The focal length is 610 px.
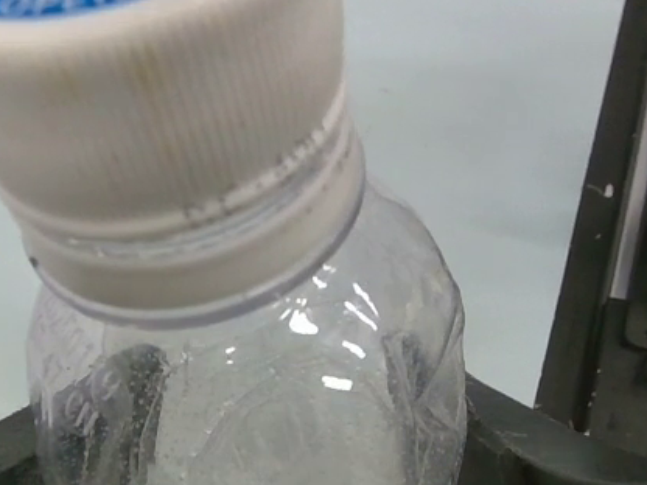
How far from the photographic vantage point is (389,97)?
1.767 feet

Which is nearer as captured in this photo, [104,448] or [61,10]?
[61,10]

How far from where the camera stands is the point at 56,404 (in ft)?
0.262

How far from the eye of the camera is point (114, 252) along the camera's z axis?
69 millimetres

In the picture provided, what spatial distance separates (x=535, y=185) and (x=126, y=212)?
1.523 feet

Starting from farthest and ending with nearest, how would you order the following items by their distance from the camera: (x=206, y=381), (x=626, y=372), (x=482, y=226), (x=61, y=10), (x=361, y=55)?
(x=361, y=55), (x=482, y=226), (x=626, y=372), (x=206, y=381), (x=61, y=10)

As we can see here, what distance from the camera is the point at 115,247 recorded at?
0.224 ft

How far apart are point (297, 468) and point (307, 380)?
0.011 metres

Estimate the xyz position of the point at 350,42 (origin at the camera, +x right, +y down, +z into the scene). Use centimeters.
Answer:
(2.4, -18.2, 56.7)

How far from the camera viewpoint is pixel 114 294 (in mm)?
72

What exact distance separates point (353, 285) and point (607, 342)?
40.0 cm

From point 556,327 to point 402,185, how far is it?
160 mm

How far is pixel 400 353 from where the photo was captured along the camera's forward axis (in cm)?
8.3

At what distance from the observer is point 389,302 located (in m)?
0.083

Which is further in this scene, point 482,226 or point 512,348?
point 482,226

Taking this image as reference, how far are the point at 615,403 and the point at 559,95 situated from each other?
0.828 ft

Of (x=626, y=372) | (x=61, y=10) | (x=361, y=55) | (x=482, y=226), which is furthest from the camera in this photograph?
(x=361, y=55)

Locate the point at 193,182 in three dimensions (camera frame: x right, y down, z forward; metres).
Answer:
(-0.014, -0.006, 0.065)

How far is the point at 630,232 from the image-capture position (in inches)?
18.04

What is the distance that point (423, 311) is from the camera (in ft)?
0.293

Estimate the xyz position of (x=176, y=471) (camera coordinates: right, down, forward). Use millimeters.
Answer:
(-18, 29, 73)

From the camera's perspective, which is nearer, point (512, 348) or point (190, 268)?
point (190, 268)
